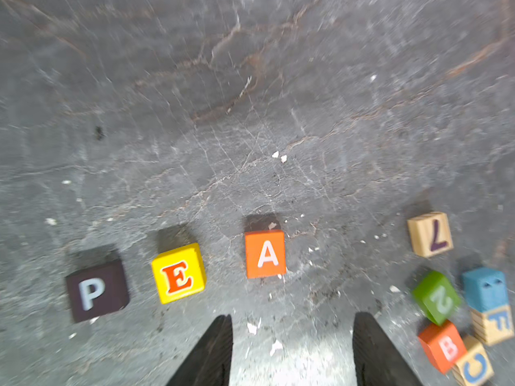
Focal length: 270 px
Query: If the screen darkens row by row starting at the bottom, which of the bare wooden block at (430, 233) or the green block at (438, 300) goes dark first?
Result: the green block
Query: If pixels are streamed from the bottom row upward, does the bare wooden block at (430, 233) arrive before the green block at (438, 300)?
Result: no
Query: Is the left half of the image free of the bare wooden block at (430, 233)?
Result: yes
